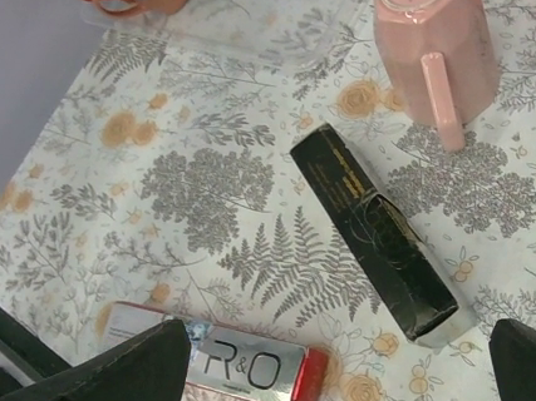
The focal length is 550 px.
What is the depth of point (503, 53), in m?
0.44
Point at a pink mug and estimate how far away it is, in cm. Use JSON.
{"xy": [431, 24], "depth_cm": 34.7}
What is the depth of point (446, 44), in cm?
36.0
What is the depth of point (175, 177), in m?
0.53
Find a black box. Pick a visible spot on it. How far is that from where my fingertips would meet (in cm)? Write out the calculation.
Where the fingertips would meet: pixel (338, 332), depth ≈ 14.9 cm
Black box: pixel (434, 316), depth ≈ 34.2 cm
Ahead = object depth - fingertip depth = 34.2 - 14.9 = 19.3 cm
Right of the fingertips ≈ 5.9 cm
Down from the fingertips ≈ 1.4 cm
Total distance = √(ahead² + right² + down²) = √(19.3² + 5.9² + 1.4²) = 20.2 cm
